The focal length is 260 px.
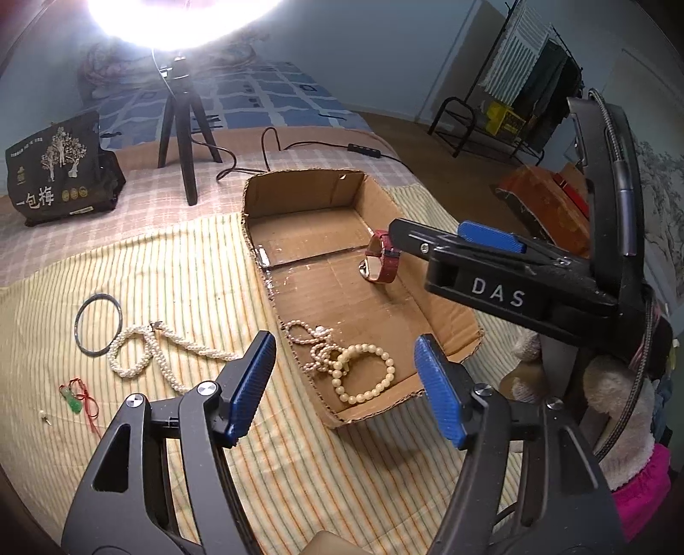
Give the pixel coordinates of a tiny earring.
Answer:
(43, 416)

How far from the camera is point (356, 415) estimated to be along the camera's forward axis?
0.184 m

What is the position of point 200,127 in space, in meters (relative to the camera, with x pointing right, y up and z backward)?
(-0.211, 0.211, -0.309)

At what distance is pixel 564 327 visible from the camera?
6.9 cm

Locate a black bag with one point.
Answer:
(60, 171)

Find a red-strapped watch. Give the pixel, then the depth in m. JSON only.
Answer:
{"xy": [383, 265], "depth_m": 0.261}

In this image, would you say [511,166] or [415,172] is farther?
[511,166]

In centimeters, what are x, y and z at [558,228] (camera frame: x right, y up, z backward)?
(124.0, 23.7, -112.7)

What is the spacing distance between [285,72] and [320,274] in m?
1.109

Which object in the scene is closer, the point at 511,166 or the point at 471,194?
the point at 471,194

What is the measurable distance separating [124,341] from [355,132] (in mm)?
605

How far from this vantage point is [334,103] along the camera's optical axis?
28.95 inches

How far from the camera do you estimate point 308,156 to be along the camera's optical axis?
444mm

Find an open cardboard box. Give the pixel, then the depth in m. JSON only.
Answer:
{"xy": [299, 188], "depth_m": 0.312}

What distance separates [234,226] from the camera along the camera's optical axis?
0.989 feet

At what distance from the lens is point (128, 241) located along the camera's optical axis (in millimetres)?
236

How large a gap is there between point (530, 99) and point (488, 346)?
226.4 centimetres

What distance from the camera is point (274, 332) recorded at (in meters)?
0.238

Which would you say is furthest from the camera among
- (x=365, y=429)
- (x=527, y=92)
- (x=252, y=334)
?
(x=527, y=92)

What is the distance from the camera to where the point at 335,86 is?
1.436 m

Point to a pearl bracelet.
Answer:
(368, 376)

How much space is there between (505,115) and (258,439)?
2.287m

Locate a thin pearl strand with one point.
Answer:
(312,342)
